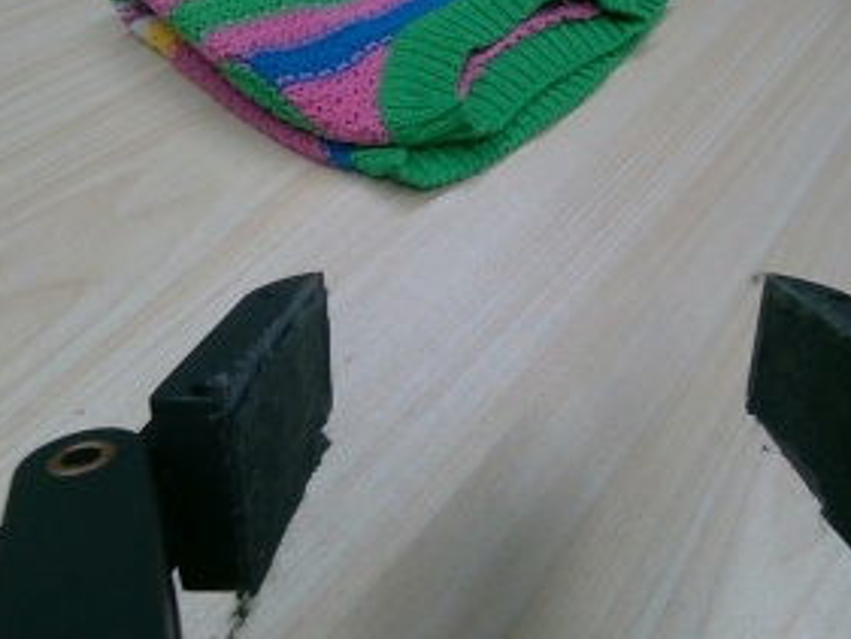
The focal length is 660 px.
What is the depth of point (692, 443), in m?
0.153
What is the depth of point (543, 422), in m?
0.154
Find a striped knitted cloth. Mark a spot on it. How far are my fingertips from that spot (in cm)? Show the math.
Where the fingertips would meet: at (540, 319), depth ≈ 11.4 cm
Striped knitted cloth: at (398, 34), depth ≈ 20.6 cm
Forward = object depth - fingertip depth = 20.6 - 11.4 = 9.2 cm
Right of the fingertips ≈ -3.7 cm
Down from the fingertips ≈ -8.3 cm
Straight-line distance = √(forward² + right² + down²) = √(9.2² + (-3.7)² + (-8.3)²) = 12.9 cm
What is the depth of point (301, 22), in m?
0.201
